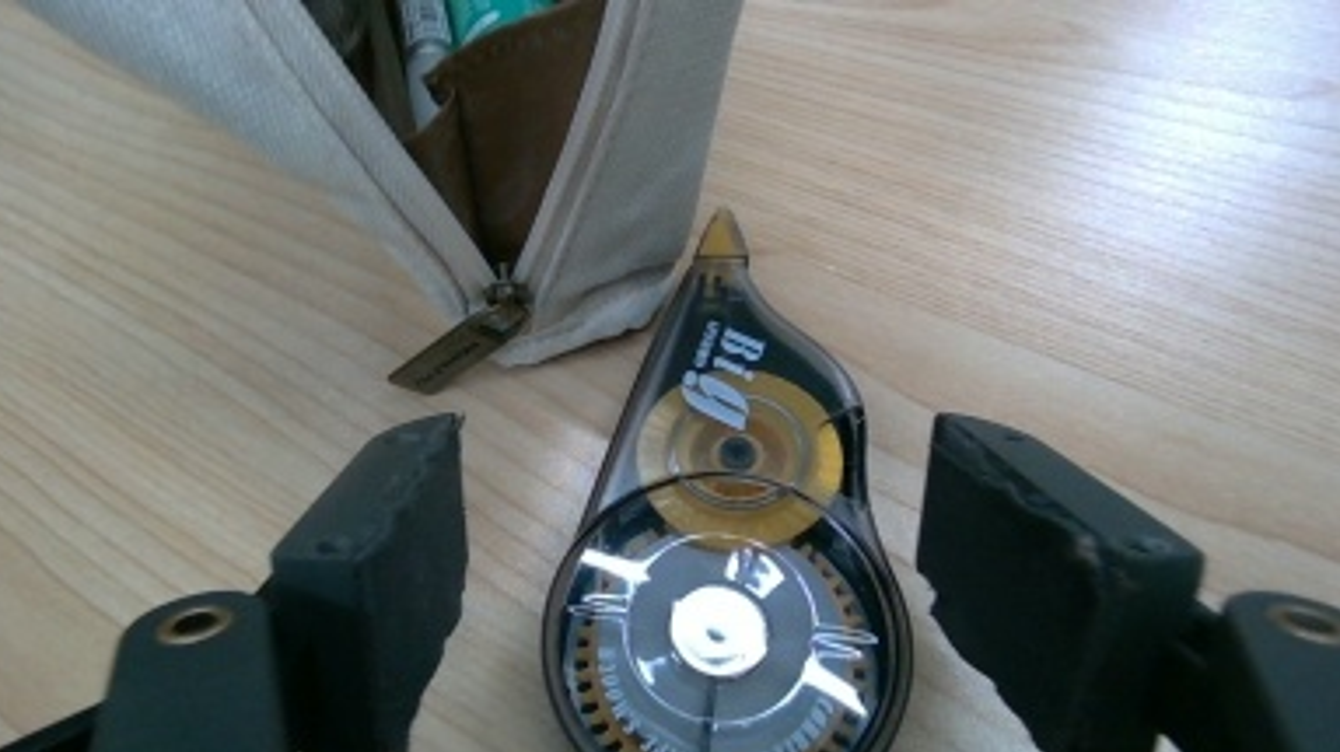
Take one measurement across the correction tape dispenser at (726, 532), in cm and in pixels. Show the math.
Actual size ~ 4.7 cm
Edges: (599, 480), (903, 605)
Apparent size = sqrt((903 - 599)**2 + (605 - 480)**2) = 329 px
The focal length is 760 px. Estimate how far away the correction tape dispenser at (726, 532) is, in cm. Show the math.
Distance = focal length * actual size / apparent size = 760 * 4.7 / 329 = 10.9 cm
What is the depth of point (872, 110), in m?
0.170
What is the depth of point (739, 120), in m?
0.173
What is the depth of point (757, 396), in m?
0.121
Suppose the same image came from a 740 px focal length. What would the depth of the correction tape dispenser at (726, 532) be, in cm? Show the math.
Distance = focal length * actual size / apparent size = 740 * 4.7 / 329 = 10.6 cm
